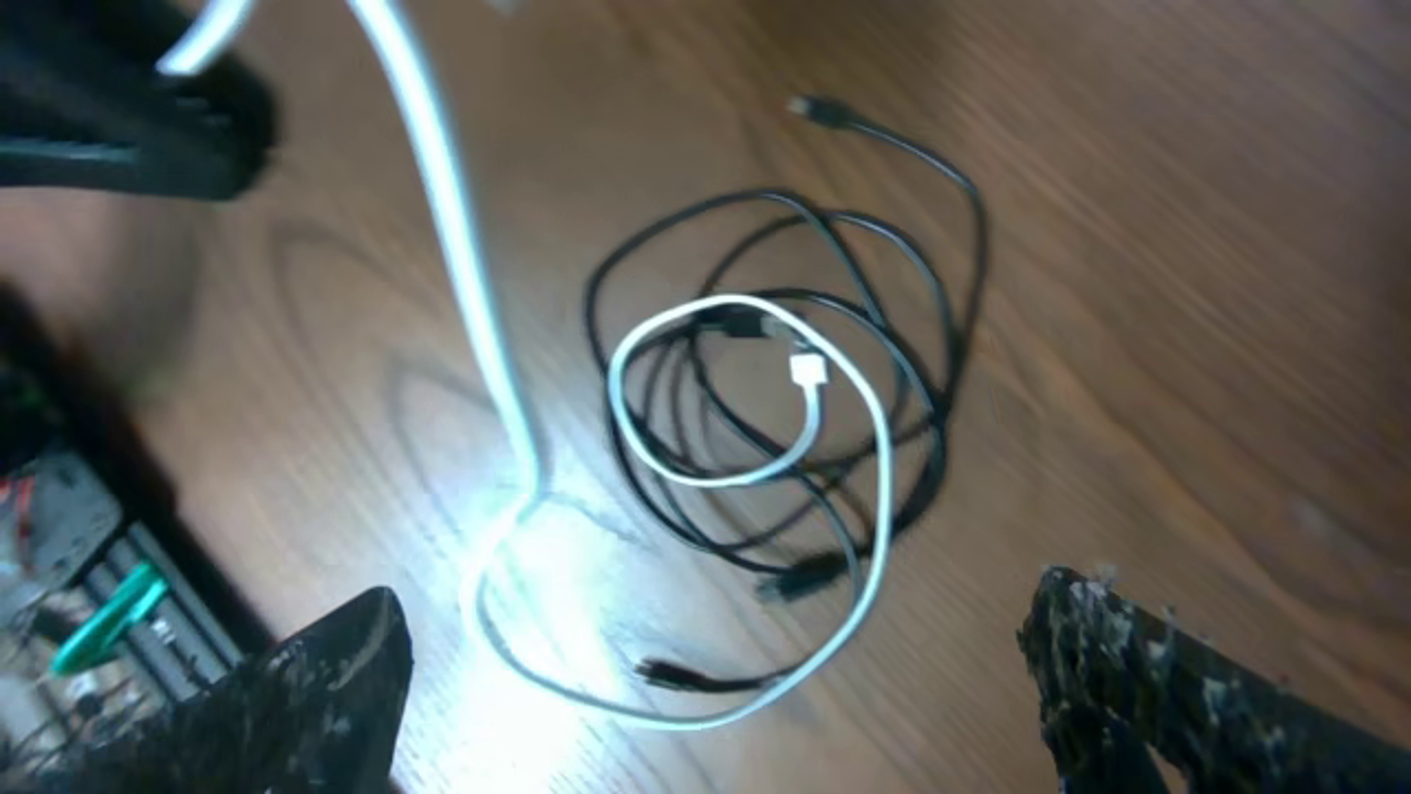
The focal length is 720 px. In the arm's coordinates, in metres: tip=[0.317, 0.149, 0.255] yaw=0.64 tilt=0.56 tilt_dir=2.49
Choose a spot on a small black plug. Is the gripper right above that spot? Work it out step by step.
Small black plug: at (816, 572)
Spot straight below the gripper: (791, 520)
Offset right in the image ≈ 0.012 m
Offset up in the image ≈ -0.024 m
Image right, in the arm's axes = (cos(yaw), sin(yaw)) = (cos(0.64), sin(0.64)) = (0.802, 0.597)
Image up, in the arm's axes = (-sin(yaw), cos(yaw)) = (-0.597, 0.802)
Move = offset right * image right + offset up * image up = 0.012 * (0.802, 0.597) + (-0.024) * (-0.597, 0.802) = (0.024, -0.012) m
Target = tip + move = (0.317, 0.149) + (0.024, -0.012) = (0.341, 0.137) m
Length of the move = sqrt(0.024^2 + (-0.012)^2) = 0.027 m
Lined up (within 0.02 m)? 0.027 >= 0.02, so no
